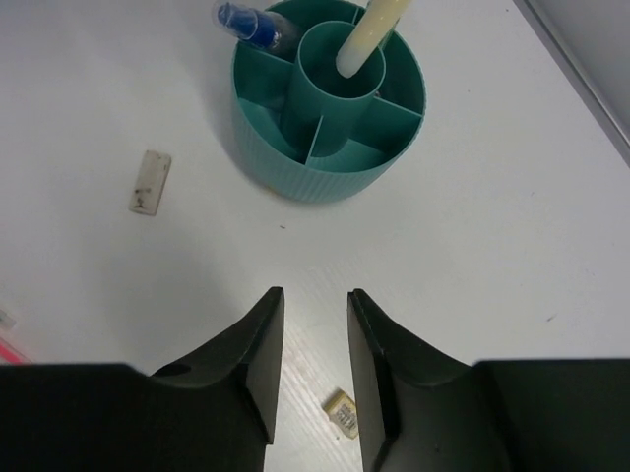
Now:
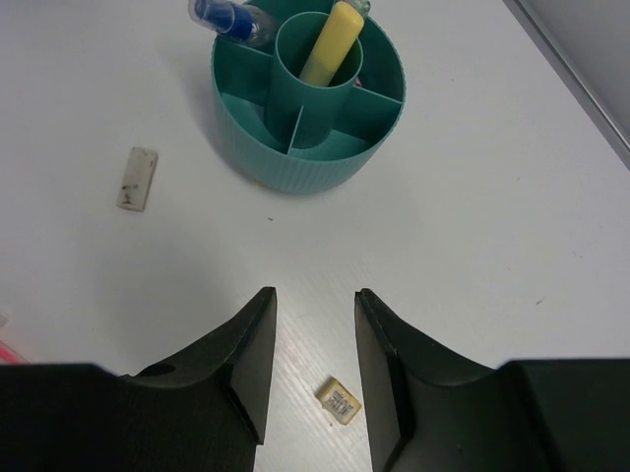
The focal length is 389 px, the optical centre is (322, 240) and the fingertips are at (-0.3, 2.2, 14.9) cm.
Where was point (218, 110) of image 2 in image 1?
[235, 117]
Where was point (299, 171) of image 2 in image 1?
[316, 182]
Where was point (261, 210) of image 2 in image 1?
[273, 218]
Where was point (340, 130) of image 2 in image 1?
[356, 139]
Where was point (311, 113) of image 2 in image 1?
[330, 123]
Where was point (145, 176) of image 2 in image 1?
[158, 180]
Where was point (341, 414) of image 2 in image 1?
[348, 428]
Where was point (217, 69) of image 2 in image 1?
[236, 75]
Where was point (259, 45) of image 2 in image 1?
[279, 53]
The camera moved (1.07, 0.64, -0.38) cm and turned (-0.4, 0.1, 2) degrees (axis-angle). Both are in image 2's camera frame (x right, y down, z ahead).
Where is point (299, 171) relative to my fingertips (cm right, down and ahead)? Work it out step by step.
Same point in image 1: (316, 182)
Lens distortion: small
Corrected for the turn = (316, 182) rotated by (0.4, -0.1, -2) degrees = (313, 179)
Shift in x = 313 - 299 = 14 px
Pixels from centre = 313 - 322 = -9 px
Depth = (focal length × move right - pixels from centre × move ahead) / shift = (389 × 1.07 - (-9) × (-0.38)) / 14 = (416.23 - 3.42) / 14 = 412.81 / 14 = 29.5 cm
Right of the camera = (x - centre x) × depth / focal length = (299 - 322) × 29.5 / 389 = -1.7 cm
Down from the camera = (y - centre y) × depth / focal length = (171 - 240) × 29.5 / 389 = -5.2 cm
From the fingertips = (right, down, depth) - fingertips = (-1.7, -5.2, 29.5) - (-0.3, 2.2, 14.9) = (-1.4, -7.4, 14.6) cm
Would the fingertips close on that exact spot? no
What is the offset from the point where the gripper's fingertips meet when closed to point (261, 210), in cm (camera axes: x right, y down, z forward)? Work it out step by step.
Same point in image 1: (273, 218)
Lens distortion: small
Corrected for the turn = (273, 218) rotated by (0.4, -0.1, -2) degrees = (272, 217)
Shift in x = 272 - 261 = 11 px
Pixels from centre = 272 - 322 = -50 px
Depth = (focal length × move right - pixels from centre × move ahead) / shift = (389 × 1.07 - (-50) × (-0.38)) / 11 = (416.23 - 19) / 11 = 397.23 / 11 = 36.1 cm
Right of the camera = (x - centre x) × depth / focal length = (261 - 322) × 36.1 / 389 = -5.7 cm
Down from the camera = (y - centre y) × depth / focal length = (210 - 240) × 36.1 / 389 = -2.8 cm
From the fingertips = (right, down, depth) - fingertips = (-5.7, -2.8, 36.1) - (-0.3, 2.2, 14.9) = (-5.4, -5.0, 21.2) cm
Would the fingertips close on that exact spot? no
